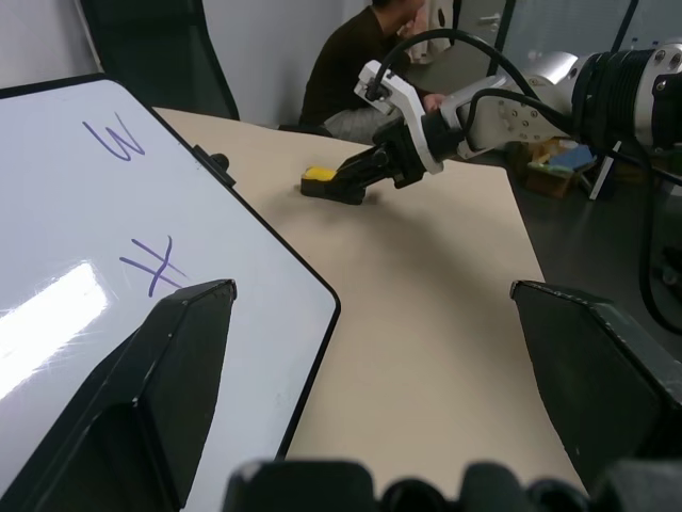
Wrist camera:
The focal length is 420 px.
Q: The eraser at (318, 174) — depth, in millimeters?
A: 464 millimeters.
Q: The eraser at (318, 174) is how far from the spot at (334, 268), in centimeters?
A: 15.9 centimeters.
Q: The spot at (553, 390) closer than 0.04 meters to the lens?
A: No.
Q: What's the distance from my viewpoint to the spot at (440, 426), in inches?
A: 8.8 inches.
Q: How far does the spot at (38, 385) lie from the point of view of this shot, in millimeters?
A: 141 millimeters.
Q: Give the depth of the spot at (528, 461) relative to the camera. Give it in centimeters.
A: 21.0 centimeters.
